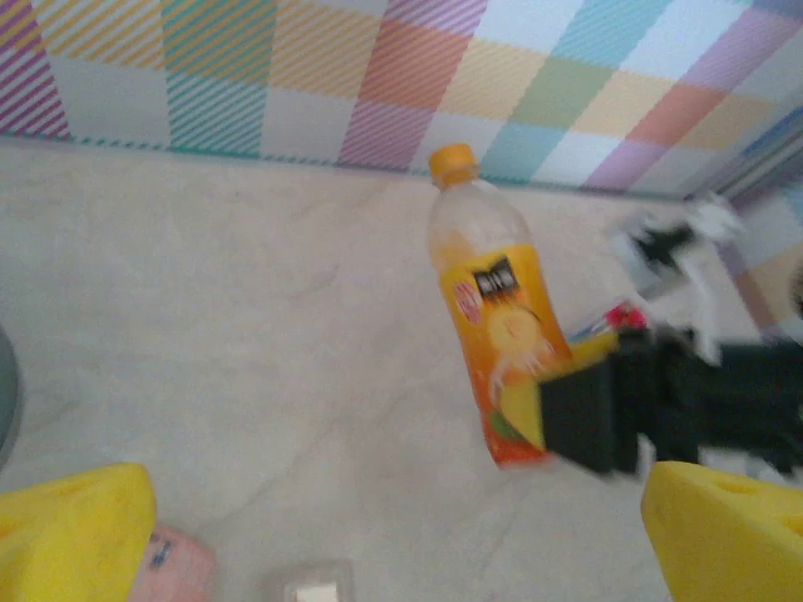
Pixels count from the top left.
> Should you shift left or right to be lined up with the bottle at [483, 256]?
Right.
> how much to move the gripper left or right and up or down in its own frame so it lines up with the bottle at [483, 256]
0.052 m to the right, 0.030 m down.
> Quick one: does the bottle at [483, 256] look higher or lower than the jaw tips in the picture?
Higher.
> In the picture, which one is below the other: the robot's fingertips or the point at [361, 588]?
The point at [361, 588].
